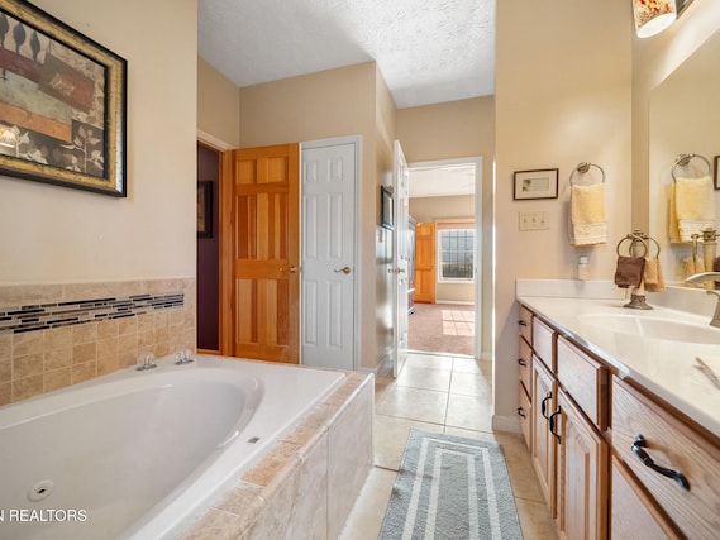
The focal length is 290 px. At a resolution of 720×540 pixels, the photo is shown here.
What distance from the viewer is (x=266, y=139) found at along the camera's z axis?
2742 millimetres

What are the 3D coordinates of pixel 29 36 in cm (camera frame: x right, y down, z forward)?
(-107, -77, 102)

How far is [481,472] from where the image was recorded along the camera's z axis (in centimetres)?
132

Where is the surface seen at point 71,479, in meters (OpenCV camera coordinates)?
(-0.87, 0.64, 0.94)

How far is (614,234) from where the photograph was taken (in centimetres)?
151

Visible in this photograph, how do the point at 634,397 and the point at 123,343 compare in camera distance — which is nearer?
the point at 634,397

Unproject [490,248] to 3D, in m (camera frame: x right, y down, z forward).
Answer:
(1.33, -0.22, 2.82)

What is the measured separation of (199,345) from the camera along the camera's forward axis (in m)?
3.05

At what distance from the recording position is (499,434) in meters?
1.62

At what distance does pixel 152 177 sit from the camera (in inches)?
55.5

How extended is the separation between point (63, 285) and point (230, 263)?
1641mm

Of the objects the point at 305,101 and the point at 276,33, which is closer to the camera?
the point at 276,33

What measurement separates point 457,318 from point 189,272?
4.32 meters

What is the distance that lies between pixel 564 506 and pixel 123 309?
70.1 inches

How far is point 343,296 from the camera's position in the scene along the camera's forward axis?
2.48 metres

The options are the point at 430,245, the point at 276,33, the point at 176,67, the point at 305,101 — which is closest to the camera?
the point at 176,67

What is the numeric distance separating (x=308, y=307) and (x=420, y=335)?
1848 mm

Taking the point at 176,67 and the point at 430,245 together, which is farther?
the point at 430,245

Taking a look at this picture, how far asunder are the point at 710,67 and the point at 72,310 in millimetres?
2580

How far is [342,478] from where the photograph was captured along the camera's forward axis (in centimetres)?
103

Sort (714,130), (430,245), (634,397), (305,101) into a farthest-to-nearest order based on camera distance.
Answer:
(430,245), (305,101), (714,130), (634,397)

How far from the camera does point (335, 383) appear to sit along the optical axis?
1.16m

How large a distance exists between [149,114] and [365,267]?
1616mm
